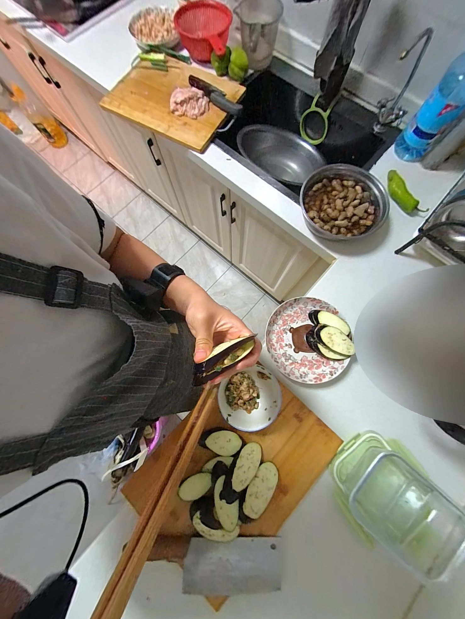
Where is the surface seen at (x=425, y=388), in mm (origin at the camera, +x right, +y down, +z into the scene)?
(446, 183, 458)

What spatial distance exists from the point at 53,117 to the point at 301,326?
225.9 cm

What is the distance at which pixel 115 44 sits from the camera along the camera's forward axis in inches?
28.57

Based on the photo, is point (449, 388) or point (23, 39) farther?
point (23, 39)

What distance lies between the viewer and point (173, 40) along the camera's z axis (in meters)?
0.696

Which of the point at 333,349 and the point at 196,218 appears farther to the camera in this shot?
the point at 196,218

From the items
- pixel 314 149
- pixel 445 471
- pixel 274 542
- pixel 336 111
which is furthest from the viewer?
pixel 314 149

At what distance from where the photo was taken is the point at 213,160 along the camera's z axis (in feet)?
2.049

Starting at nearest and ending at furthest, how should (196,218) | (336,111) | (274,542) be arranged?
(274,542), (336,111), (196,218)

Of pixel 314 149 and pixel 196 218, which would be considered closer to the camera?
pixel 314 149

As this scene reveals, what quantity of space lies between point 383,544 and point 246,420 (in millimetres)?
324

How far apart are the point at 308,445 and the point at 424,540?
0.867 feet

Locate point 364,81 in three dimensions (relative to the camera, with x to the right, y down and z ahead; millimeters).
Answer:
(407, -705, 612)

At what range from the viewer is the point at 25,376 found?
17.2 centimetres

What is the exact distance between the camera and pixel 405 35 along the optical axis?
1.681ft

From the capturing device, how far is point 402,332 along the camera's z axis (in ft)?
1.637

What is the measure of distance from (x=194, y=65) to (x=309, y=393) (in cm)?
110.9

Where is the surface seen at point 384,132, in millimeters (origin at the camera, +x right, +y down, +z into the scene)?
(493, -575, 643)

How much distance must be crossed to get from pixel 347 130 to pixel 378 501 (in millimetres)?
1061

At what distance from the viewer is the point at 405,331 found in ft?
1.620

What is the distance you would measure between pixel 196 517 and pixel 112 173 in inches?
79.24

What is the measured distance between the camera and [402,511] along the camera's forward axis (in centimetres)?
39.4

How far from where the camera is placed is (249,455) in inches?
16.07
